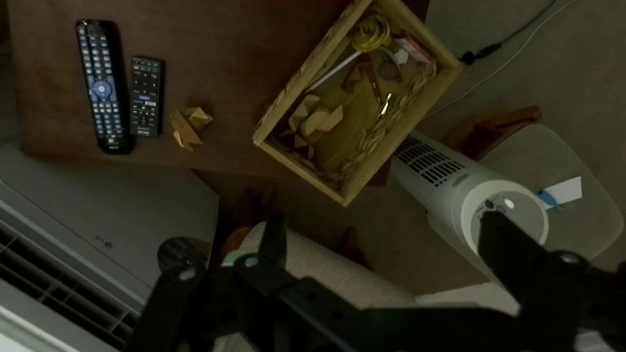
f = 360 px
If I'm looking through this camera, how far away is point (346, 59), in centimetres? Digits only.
62.7
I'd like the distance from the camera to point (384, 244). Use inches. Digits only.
58.1
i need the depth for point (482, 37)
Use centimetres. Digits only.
125.4
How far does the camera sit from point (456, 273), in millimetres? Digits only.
1588
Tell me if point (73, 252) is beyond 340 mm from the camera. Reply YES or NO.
YES
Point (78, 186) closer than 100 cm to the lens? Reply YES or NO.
YES
